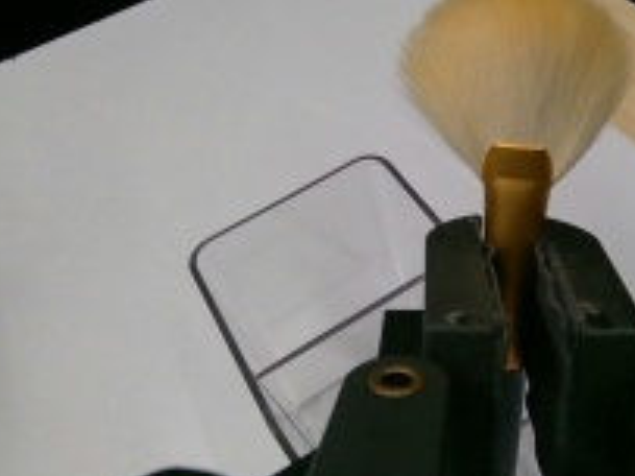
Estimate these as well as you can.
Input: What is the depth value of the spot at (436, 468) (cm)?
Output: 5.8 centimeters
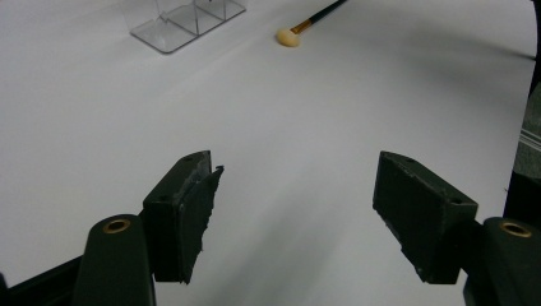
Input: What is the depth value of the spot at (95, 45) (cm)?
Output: 26.9 centimeters
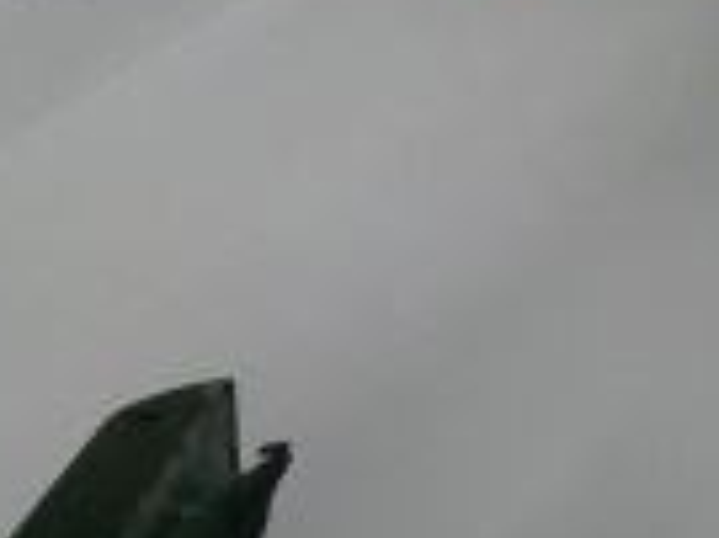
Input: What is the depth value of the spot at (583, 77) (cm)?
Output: 27.4 centimeters
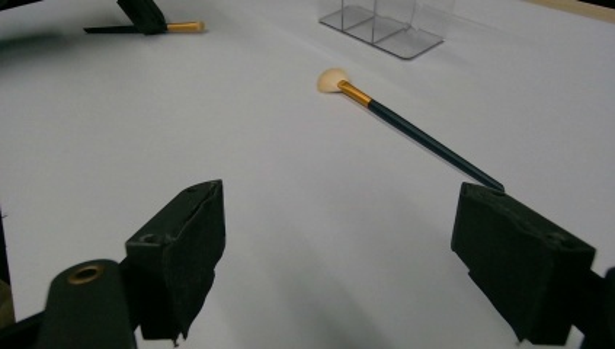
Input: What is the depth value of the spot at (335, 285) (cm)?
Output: 15.3 centimeters
